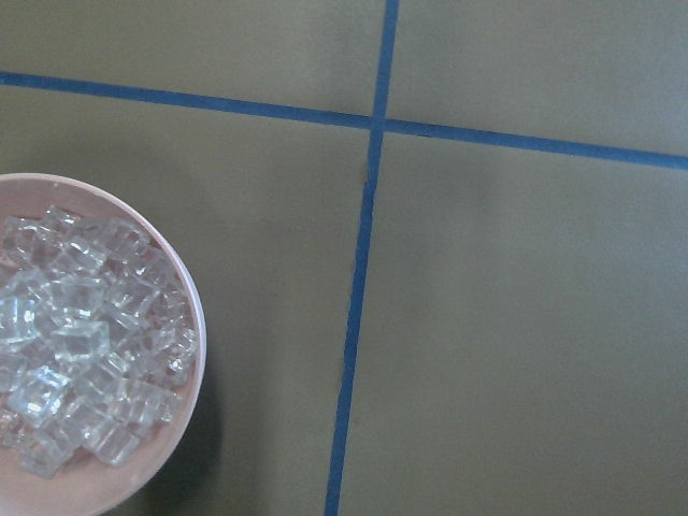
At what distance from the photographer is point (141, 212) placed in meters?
0.388

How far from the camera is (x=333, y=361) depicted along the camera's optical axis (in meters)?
0.383

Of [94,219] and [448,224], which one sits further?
[448,224]

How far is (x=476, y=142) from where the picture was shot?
39.8 cm

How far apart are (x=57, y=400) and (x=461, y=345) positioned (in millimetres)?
286

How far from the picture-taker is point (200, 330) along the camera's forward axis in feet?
1.067

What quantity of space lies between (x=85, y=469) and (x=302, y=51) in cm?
34.2

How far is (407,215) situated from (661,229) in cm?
20.3

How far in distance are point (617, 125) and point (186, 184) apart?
13.73 inches

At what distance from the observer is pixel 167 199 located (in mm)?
390

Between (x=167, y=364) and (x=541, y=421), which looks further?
(x=541, y=421)

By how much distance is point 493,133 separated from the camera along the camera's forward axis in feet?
1.309

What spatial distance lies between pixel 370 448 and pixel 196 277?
0.187 metres

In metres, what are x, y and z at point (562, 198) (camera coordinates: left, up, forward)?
(-0.173, 0.046, 0.396)

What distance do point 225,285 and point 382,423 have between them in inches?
6.31

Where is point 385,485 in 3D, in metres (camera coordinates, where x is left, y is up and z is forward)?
(-0.030, -0.173, 0.376)

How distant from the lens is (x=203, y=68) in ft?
1.310

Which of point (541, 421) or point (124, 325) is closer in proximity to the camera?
point (124, 325)

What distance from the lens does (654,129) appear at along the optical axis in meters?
0.402

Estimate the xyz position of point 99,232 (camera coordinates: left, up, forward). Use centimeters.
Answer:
(16.4, 1.6, 33.2)

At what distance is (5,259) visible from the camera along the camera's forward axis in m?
0.327
